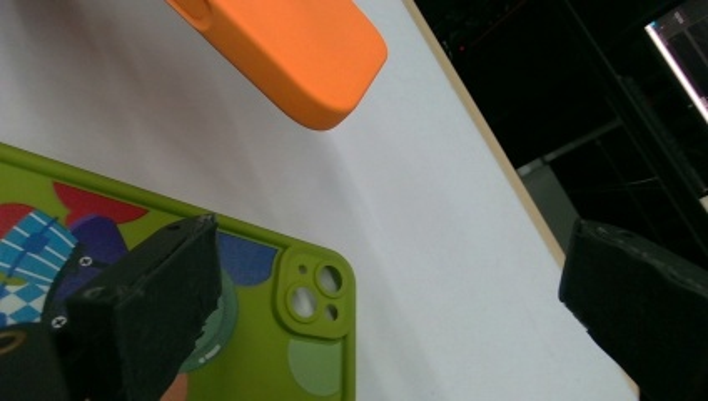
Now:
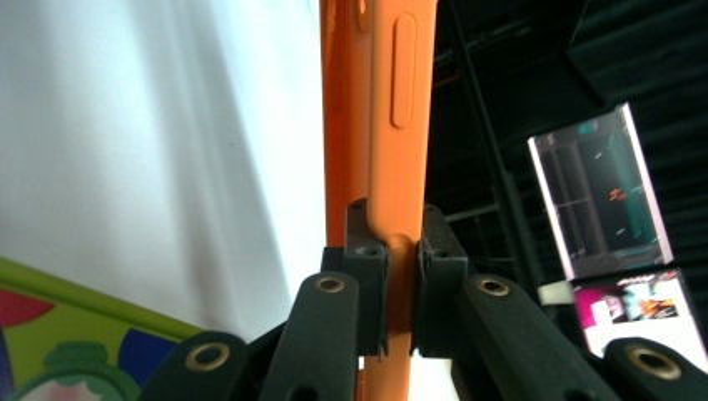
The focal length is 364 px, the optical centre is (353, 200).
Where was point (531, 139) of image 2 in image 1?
[649, 27]
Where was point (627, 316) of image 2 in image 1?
out of view
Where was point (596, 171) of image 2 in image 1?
out of view
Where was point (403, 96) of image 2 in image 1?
out of view
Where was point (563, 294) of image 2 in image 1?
out of view
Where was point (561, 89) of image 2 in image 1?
out of view
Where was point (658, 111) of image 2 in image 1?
out of view
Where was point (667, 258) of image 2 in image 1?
out of view
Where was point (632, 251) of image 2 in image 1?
out of view
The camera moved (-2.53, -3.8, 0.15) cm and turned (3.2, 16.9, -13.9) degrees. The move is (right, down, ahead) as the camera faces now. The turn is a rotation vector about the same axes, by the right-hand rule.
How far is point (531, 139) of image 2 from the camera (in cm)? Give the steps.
In image 1: (649, 27)
Lens distortion: small
Without the rotation = (649, 27) rotated by (-3.2, -16.9, 13.9) degrees = (522, 128)
Disparity in y = 128 - 139 = -11 px
Pixels from centre = 128 - 200 = -72 px
Depth = (focal length * move down - pixels from centre * move ahead) / disparity = (364 * (-3.8) - (-72) * 0.15) / (-11) = (-1383.2 - (-10.8)) / (-11) = -1372.4 / (-11) = 124.8 cm
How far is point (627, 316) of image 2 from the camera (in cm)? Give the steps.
In image 1: out of view, so can't triangulate
Depth ~ 122.3 cm
